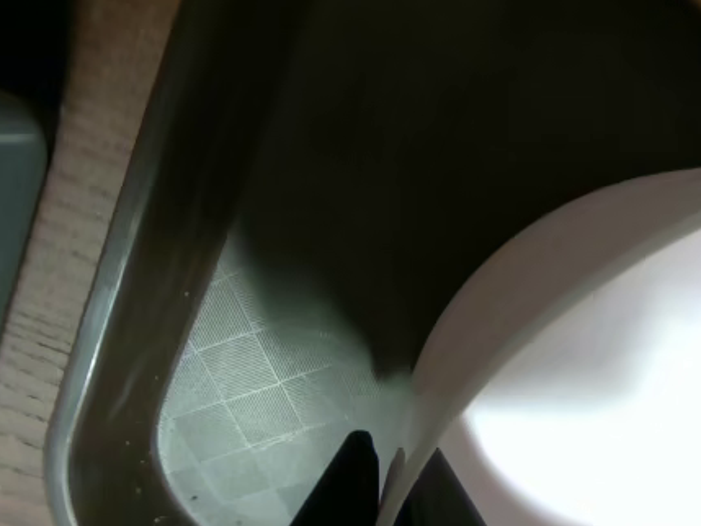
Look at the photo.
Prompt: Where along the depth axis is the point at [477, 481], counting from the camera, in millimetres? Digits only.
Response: 116

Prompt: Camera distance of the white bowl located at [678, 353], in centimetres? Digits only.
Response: 10.4

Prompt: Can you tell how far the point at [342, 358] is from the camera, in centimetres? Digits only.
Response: 10.8

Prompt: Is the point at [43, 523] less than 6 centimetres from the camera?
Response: no

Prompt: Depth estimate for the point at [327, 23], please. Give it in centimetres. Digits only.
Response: 8.7

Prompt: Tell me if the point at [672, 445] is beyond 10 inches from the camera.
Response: no

